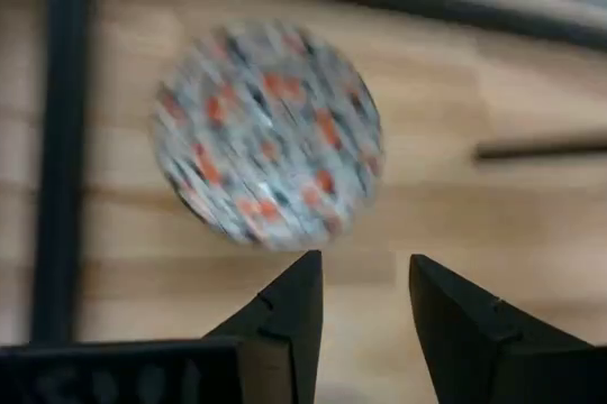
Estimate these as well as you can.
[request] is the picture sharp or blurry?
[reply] it's pretty blurry, with streaks that look like motion blur.
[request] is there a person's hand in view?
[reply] no, there isn't one
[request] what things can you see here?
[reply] a round speckled object, dark bars, black gripper jaws, a wooden surface
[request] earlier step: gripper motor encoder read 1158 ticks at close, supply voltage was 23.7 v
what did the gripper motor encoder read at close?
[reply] it read 1158 ticks when the gripper closed.
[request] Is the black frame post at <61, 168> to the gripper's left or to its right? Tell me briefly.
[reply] That's left.
